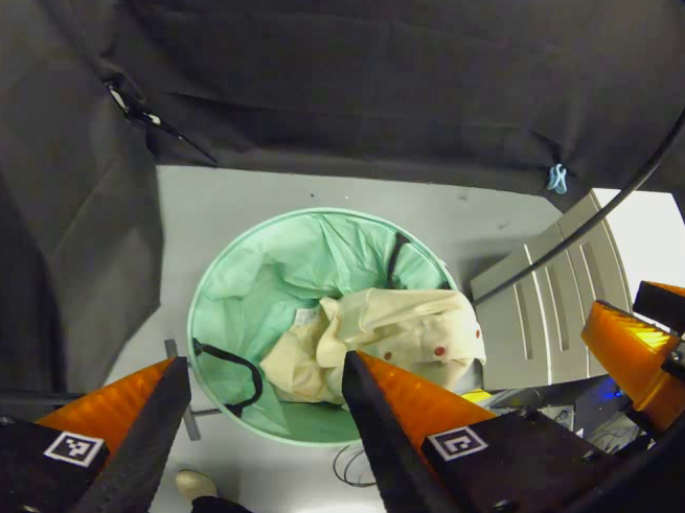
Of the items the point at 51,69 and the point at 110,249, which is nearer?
the point at 51,69

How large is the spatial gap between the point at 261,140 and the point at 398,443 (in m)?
0.909

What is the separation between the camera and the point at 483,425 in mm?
94

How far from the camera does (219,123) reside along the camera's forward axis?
2.550 ft

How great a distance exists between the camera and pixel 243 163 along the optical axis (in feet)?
2.991

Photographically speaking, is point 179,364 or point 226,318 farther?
point 226,318

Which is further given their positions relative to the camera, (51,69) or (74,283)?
(74,283)

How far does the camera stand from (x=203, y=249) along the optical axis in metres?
0.851

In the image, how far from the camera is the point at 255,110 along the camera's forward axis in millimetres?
755

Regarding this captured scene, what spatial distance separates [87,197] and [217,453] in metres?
0.743

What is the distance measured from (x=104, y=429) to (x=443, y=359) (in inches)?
16.89

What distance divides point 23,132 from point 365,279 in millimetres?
746

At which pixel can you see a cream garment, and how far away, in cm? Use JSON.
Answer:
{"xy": [382, 341], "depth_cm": 52.1}

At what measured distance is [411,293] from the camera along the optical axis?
0.498 meters

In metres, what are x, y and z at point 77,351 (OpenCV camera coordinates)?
(-0.588, 0.284, 0.574)

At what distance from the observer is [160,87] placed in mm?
623

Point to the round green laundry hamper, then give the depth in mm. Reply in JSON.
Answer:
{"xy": [246, 276], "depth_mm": 485}

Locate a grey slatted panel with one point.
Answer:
(554, 297)

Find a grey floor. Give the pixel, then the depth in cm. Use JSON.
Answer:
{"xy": [272, 197], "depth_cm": 94.3}

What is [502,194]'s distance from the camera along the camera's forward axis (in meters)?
1.125

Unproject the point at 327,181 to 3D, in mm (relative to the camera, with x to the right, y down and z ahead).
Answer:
(-40, -259, 998)
